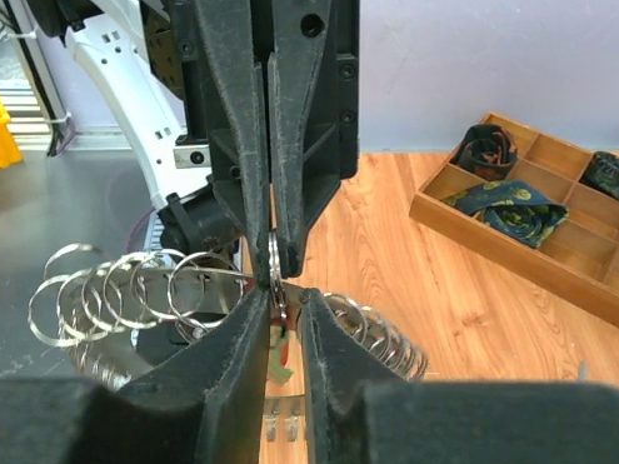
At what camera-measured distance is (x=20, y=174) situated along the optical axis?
730 mm

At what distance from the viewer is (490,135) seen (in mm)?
726

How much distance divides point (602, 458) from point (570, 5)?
2.765 feet

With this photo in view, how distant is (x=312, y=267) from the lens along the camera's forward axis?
642 mm

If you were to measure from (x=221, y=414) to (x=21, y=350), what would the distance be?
57.8cm

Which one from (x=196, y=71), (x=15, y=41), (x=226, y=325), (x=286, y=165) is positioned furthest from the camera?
(x=15, y=41)

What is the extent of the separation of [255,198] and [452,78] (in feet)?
2.39

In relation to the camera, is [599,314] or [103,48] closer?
[103,48]

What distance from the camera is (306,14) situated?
15.7 cm

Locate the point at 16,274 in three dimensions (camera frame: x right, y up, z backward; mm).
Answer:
(-371, -54, -608)

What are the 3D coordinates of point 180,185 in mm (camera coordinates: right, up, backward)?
(-131, 47, -494)

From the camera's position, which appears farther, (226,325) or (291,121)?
(291,121)

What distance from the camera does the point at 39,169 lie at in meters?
0.74

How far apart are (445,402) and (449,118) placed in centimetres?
86.8

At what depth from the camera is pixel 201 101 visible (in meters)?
0.20

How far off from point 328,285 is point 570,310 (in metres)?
0.31

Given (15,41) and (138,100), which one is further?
(15,41)

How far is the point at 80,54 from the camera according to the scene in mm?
473

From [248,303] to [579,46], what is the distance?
0.83 meters

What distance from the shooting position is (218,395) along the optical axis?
6.9 centimetres

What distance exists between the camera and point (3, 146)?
2.331 feet

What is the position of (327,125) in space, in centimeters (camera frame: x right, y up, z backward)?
(0.7, 4.0, -18.3)

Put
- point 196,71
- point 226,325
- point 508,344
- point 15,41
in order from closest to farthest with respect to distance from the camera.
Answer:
point 226,325 → point 196,71 → point 508,344 → point 15,41
